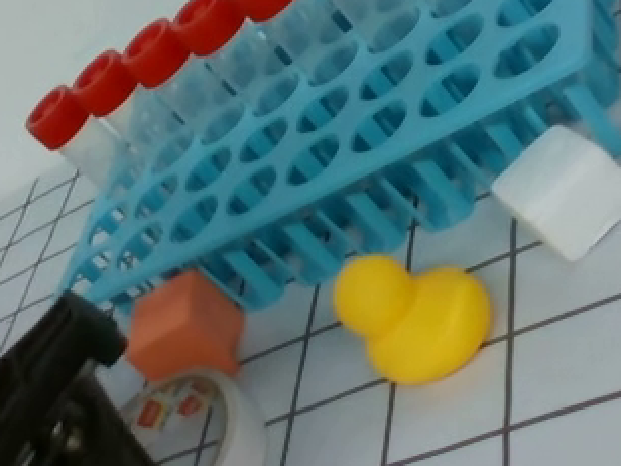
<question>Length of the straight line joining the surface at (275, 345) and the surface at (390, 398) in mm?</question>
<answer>About 73 mm.</answer>
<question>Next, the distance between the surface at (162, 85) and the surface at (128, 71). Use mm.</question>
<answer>About 16 mm.</answer>
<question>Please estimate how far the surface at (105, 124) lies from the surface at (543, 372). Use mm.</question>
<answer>About 239 mm.</answer>
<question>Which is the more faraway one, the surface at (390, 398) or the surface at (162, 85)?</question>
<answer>The surface at (162, 85).</answer>
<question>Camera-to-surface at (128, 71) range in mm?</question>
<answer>About 512 mm.</answer>
